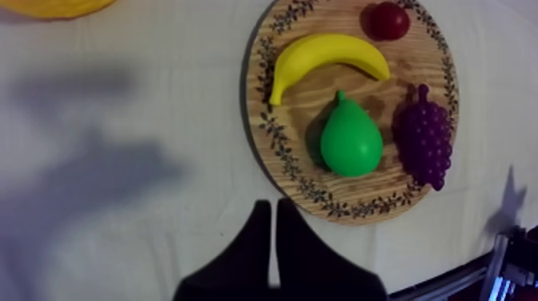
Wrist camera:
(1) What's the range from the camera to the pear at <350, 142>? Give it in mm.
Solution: 317
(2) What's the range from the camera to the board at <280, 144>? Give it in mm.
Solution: 345
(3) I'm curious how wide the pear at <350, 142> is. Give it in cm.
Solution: 7.0
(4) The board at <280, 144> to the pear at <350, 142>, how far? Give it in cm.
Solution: 7.7
